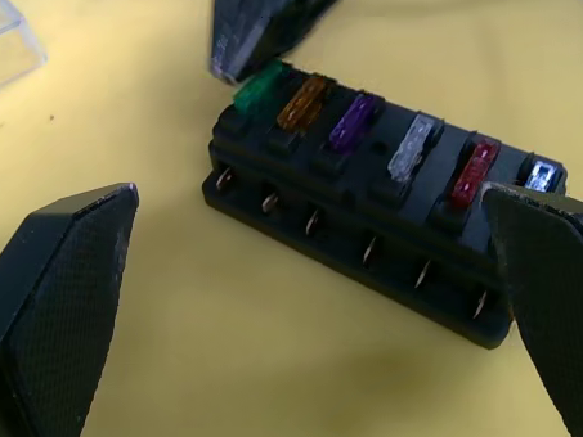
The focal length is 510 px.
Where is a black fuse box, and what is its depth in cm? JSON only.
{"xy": [406, 243], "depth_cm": 12.8}
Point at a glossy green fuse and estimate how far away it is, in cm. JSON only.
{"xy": [259, 86], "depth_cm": 14.9}
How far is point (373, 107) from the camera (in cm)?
14.3
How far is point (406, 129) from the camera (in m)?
0.141
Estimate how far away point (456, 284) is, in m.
0.131
